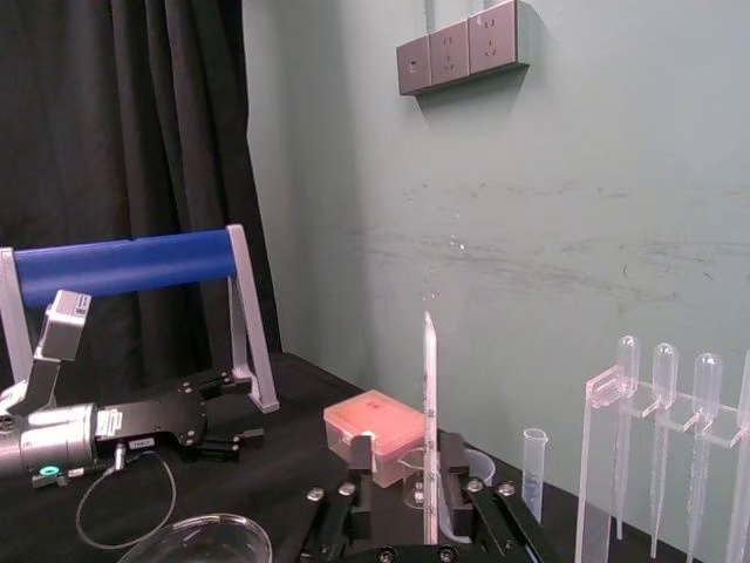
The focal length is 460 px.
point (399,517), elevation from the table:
0.0 cm.
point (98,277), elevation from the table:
23.3 cm.
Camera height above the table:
33.4 cm.
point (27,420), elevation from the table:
14.9 cm.
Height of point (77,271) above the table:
24.3 cm.
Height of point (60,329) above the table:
23.8 cm.
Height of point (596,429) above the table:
15.2 cm.
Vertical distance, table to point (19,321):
19.7 cm.
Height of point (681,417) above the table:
17.7 cm.
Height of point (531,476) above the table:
9.7 cm.
